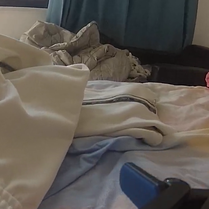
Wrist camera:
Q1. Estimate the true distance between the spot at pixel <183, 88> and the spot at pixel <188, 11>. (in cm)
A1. 141

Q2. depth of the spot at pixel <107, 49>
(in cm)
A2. 138

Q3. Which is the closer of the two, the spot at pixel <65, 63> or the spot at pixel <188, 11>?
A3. spot at pixel <65, 63>

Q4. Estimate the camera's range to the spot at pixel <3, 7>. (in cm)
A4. 161

